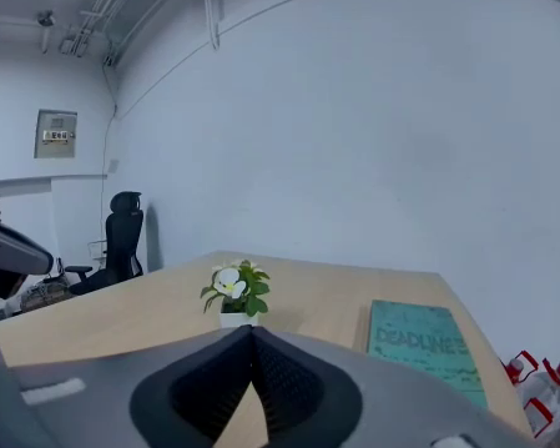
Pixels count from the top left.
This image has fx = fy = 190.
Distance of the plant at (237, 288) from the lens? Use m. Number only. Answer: 0.281
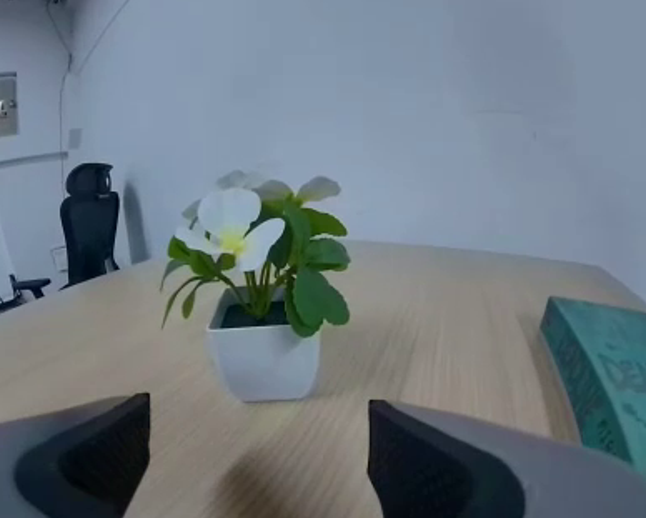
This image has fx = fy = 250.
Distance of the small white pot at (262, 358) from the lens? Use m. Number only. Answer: 0.139
